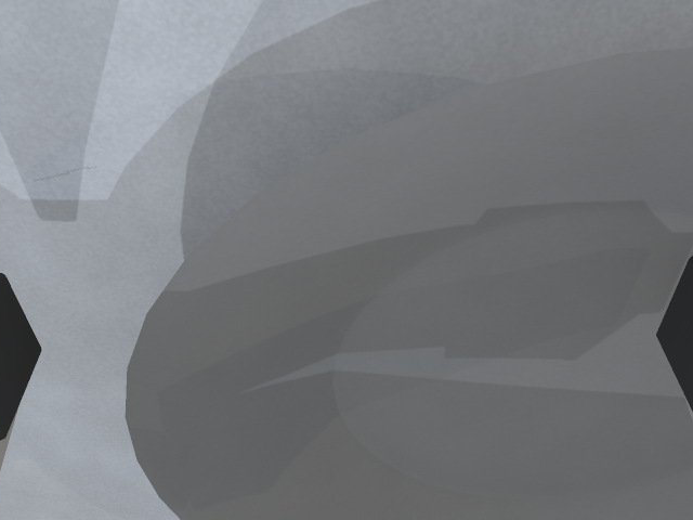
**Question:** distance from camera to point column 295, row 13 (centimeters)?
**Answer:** roughly 8.8 centimeters

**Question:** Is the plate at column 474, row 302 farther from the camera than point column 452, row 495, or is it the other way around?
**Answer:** point column 452, row 495

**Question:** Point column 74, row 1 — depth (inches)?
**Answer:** roughly 3.5 inches

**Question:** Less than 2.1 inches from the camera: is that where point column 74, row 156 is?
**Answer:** no

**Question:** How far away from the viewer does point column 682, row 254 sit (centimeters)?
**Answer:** roughly 11.0 centimeters

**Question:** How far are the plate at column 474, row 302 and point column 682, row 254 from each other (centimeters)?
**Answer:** roughly 3.4 centimeters

